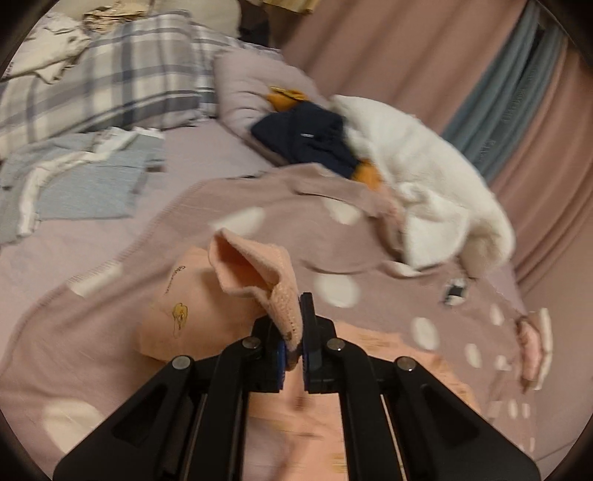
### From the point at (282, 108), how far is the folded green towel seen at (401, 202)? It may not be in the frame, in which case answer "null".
null

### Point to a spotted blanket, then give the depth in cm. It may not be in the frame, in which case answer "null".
(111, 333), 13.1 centimetres

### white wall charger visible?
no

